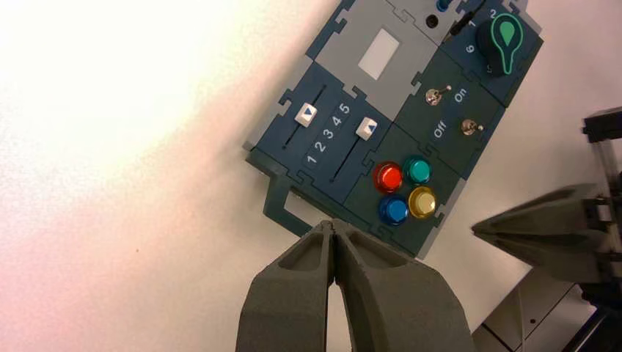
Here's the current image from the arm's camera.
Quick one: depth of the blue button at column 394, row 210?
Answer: 31 cm.
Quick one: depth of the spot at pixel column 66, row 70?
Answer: 32 cm.
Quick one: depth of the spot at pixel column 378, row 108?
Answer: 32 cm.
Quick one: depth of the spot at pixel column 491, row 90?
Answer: 35 cm.
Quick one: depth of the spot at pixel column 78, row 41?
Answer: 32 cm.
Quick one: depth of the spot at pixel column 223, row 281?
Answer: 36 cm.
